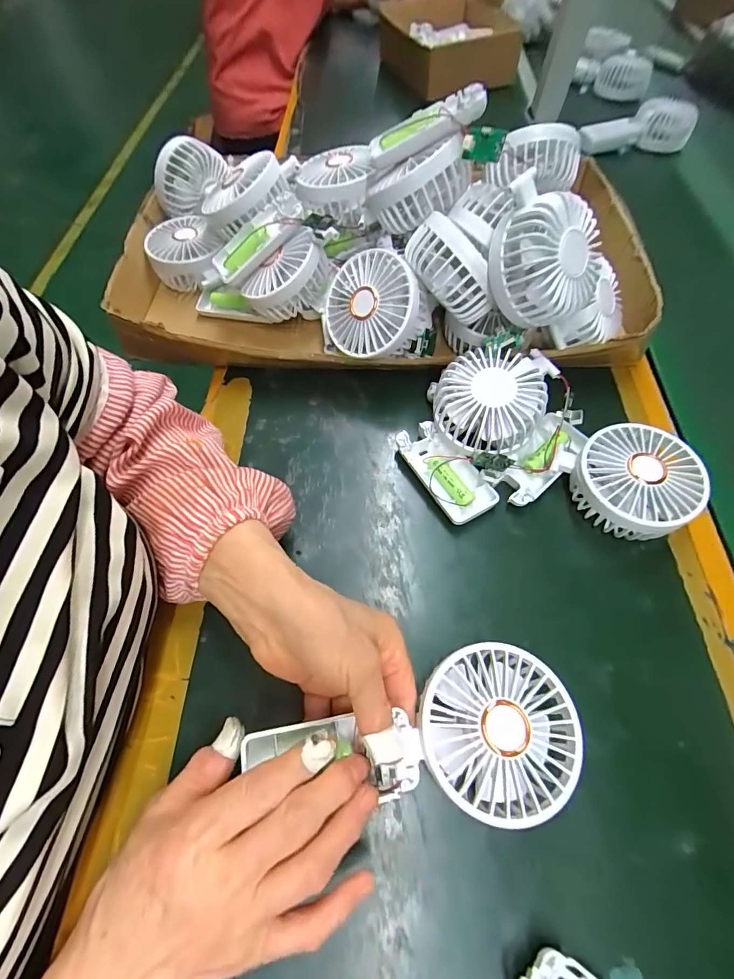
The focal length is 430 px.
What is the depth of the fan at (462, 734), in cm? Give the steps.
Endpoints: (245, 736), (567, 804)
True size ≈ 18.1 cm
Size in pixels = √((567 − 245)² + (804 − 736)²) = 329 px
Depth = focal length × true size ÷ size in pixels = 430 × 18.1 ÷ 329 = 23.7 cm
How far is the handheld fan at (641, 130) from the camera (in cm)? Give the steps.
Endpoints: (580, 128), (695, 127)
True size ≈ 17.3 cm
Size in pixels = √((695 − 580)² + (128 − 127)²) = 115 px
Depth = focal length × true size ÷ size in pixels = 430 × 17.3 ÷ 115 = 64.7 cm
